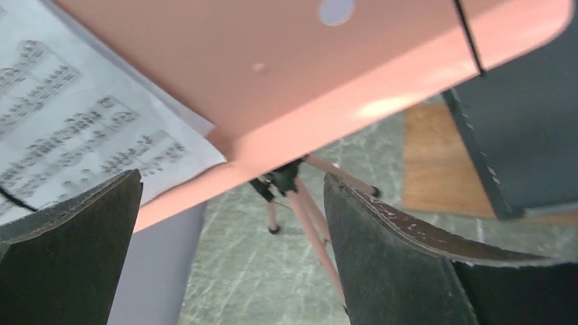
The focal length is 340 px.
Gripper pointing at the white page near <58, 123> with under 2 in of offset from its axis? nope
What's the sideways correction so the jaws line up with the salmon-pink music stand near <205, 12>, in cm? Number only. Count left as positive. 1.5
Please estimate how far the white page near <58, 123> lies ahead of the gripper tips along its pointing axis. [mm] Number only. 50
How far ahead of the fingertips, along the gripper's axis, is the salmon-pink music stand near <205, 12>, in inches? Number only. 3.1
